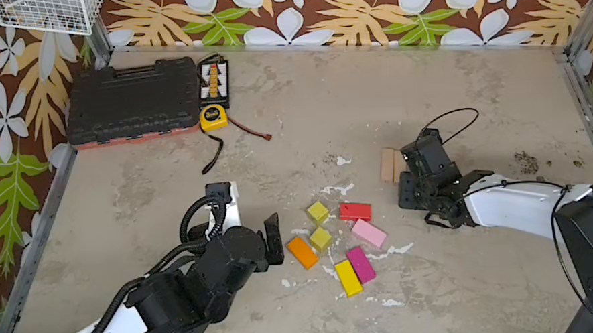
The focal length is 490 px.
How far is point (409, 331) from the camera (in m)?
0.82
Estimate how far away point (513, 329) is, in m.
0.82
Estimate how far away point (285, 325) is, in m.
0.83
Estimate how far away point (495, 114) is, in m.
1.11
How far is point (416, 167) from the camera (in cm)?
78.3
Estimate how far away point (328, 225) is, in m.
0.94
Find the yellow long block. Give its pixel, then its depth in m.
(349, 279), 0.871 m
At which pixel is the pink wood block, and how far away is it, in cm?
(362, 228), 92.2 cm
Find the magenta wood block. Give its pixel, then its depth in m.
(365, 271), 0.879 m
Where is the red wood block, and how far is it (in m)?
(346, 212), 0.941 m
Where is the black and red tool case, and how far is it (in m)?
(108, 103), 1.071 m
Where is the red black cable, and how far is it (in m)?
(265, 135), 1.066 m
